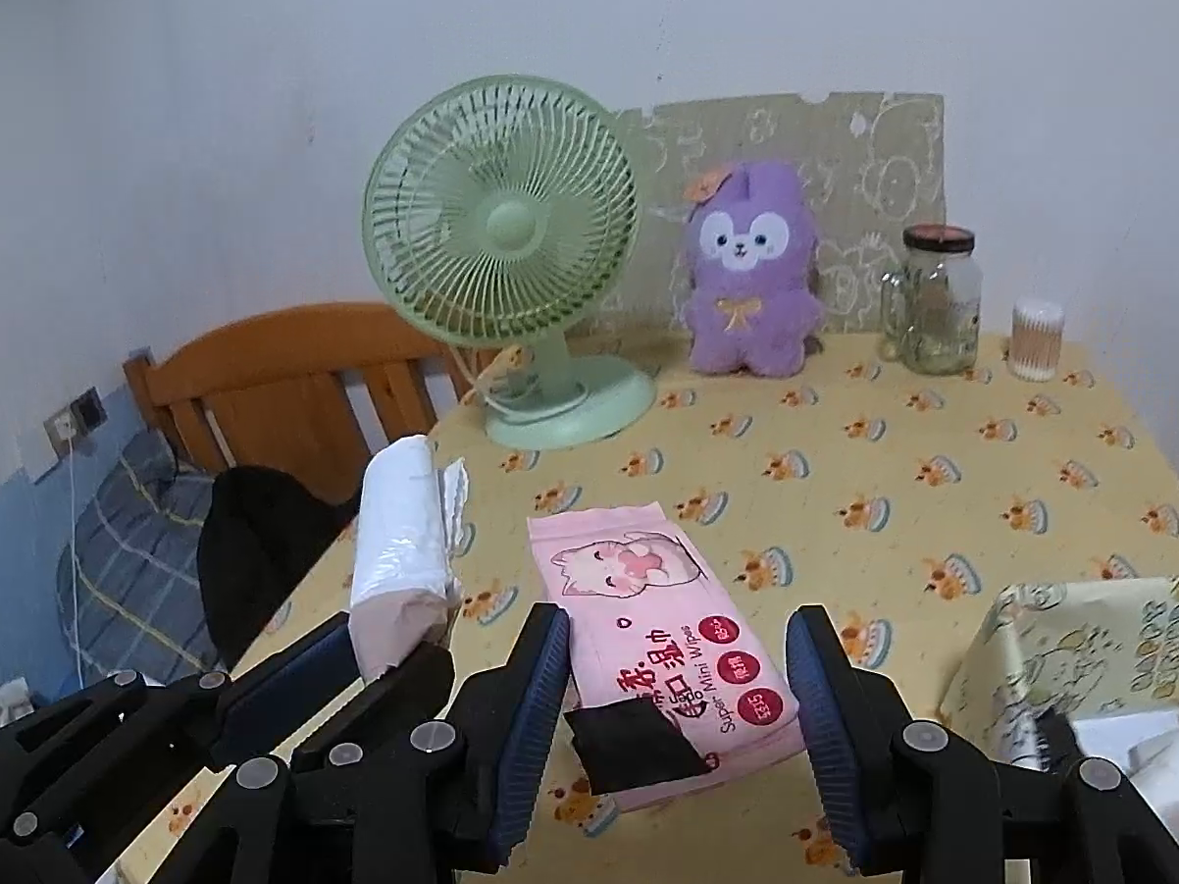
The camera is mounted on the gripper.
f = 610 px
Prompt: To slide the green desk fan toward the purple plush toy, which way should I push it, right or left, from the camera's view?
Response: right

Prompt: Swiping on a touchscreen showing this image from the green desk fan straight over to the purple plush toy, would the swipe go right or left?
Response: right

